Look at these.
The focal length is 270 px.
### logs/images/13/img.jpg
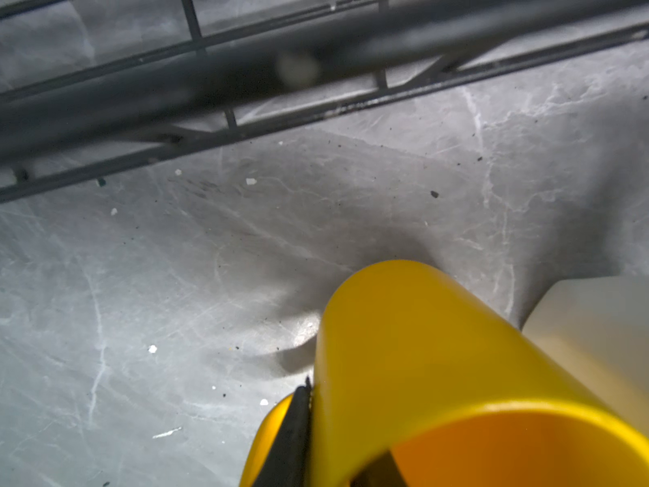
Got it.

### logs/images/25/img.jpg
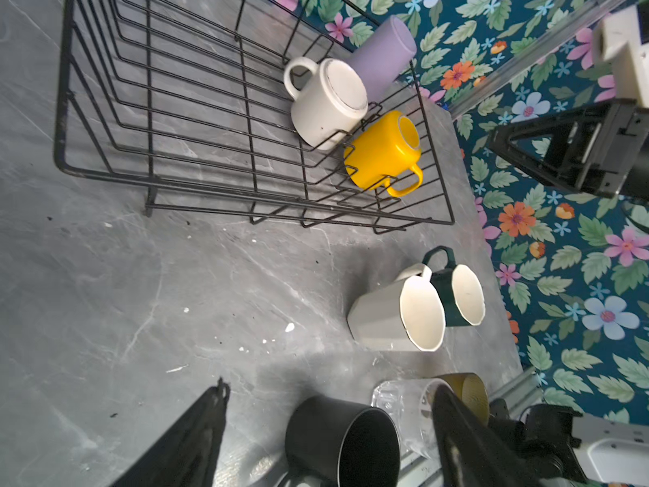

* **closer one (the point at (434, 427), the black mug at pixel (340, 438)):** The point at (434, 427)
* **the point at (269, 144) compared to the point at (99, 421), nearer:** The point at (99, 421)
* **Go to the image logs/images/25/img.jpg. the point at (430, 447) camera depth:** 11.9 inches
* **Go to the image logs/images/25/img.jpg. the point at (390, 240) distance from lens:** 19.7 inches
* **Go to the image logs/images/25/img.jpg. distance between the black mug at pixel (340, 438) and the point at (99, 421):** 7.9 inches
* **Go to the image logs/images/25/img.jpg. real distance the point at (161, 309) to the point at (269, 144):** 9.7 inches
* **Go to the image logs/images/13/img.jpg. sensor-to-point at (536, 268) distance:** 5.7 inches
